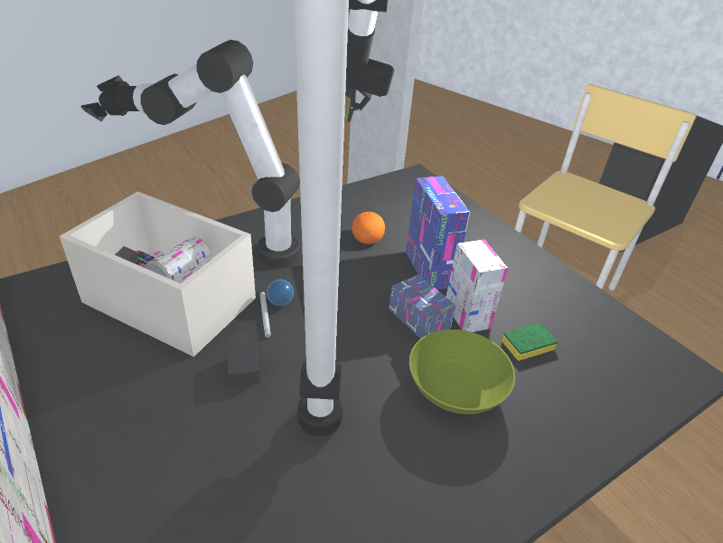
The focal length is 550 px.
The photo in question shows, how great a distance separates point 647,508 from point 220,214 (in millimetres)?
2237

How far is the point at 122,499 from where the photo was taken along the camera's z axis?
0.835 m

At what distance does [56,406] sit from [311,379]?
18.19 inches

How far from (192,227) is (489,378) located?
676mm

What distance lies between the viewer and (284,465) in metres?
0.895

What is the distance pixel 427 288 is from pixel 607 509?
1.091 metres

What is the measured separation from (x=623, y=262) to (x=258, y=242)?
182.7 centimetres

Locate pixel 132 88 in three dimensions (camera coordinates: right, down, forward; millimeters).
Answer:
(-477, -381, 1149)

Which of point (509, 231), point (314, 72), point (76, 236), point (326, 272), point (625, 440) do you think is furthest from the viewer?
point (509, 231)

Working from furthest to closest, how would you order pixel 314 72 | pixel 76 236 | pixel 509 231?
pixel 509 231, pixel 76 236, pixel 314 72

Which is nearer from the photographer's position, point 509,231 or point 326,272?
point 326,272

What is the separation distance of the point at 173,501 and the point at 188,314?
31.8 cm

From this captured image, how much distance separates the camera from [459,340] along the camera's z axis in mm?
1084

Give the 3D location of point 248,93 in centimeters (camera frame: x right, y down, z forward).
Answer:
(-22.4, -35.1, 109.0)

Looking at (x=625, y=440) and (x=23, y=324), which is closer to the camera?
(x=625, y=440)

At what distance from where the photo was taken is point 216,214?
2.858m

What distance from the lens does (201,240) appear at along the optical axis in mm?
1119

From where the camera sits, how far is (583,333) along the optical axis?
3.875 ft

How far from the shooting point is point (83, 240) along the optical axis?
1095 mm

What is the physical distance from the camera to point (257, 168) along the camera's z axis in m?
1.164

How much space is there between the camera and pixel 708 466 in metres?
1.855

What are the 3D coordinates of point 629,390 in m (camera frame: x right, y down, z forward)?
(0.517, 0.229, 1.064)
